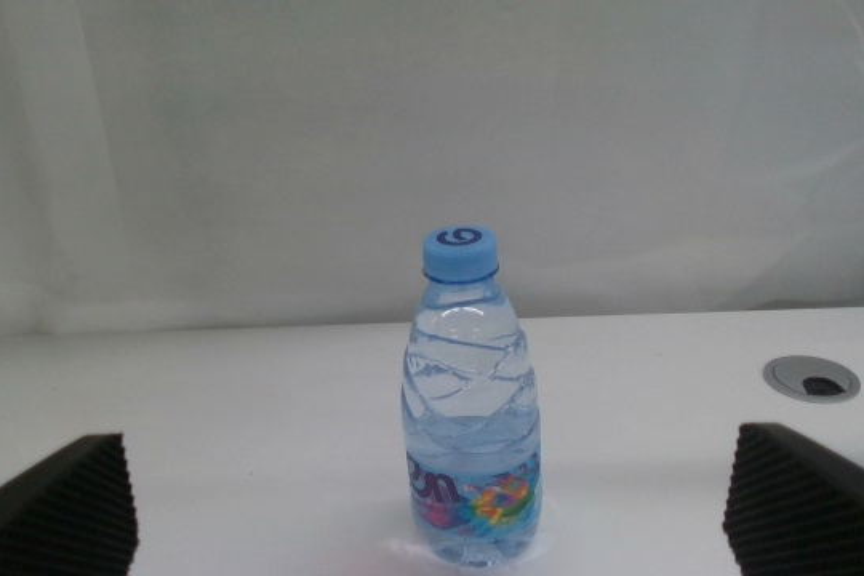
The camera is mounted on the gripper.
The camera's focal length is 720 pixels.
How far does the TCP still need to travel forward to reach the level of the small round grey fitting seen at <812, 376>? Tell me briefly.
Estimated 33.5 centimeters.
side-to-side offset of the small round grey fitting seen at <812, 376> from fingertips
Tell me briefly.
26.2 centimeters right, roughly.
